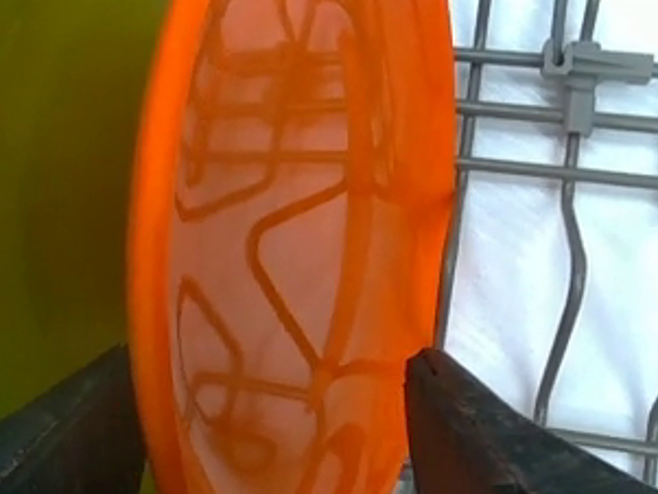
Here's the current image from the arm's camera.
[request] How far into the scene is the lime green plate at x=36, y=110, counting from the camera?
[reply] About 12.3 cm.
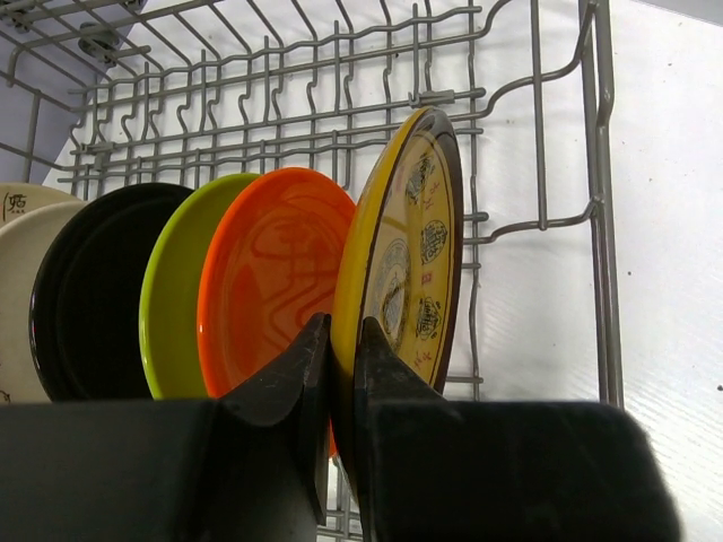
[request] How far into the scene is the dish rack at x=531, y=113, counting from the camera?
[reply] About 28.5 cm.
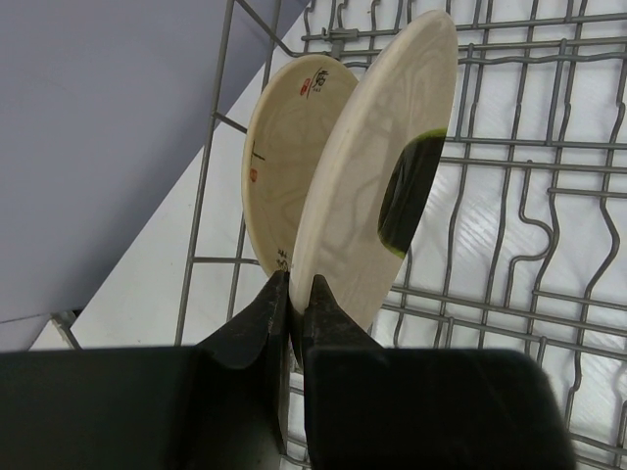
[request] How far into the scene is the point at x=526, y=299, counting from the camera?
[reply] About 25.7 cm.
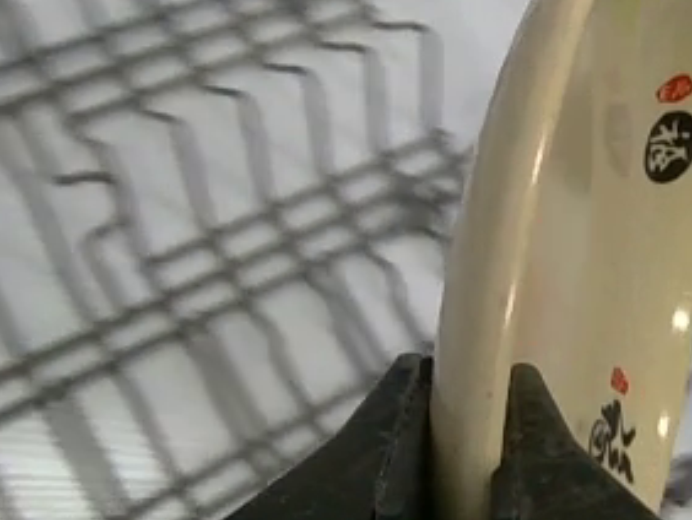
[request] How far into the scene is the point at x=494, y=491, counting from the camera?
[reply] About 10.2 cm.
